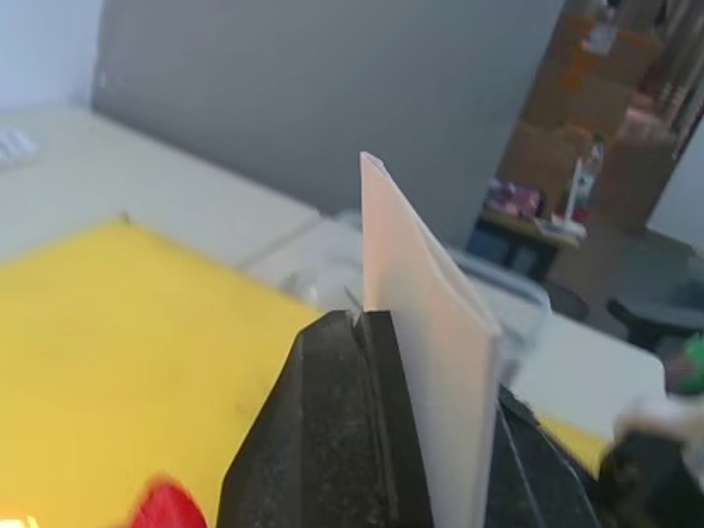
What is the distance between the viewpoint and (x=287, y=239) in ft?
2.306

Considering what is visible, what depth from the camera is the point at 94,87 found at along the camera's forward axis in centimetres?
90.4

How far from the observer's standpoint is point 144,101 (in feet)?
2.915

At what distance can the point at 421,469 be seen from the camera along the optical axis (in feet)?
0.203

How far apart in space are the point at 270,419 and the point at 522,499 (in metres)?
0.025

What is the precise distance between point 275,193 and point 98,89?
308 millimetres

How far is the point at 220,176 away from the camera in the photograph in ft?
2.720

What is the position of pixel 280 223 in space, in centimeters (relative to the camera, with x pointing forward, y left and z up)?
(74.4, 7.9, 4.4)

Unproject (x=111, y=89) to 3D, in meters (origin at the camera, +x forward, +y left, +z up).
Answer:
(0.898, 0.326, 0.237)

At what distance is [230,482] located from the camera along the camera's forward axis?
0.208ft

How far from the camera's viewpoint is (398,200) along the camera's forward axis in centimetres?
7.5

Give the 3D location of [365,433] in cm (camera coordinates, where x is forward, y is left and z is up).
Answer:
(6.4, -0.1, -1.6)

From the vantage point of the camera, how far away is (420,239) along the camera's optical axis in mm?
68

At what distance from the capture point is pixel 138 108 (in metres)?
0.894
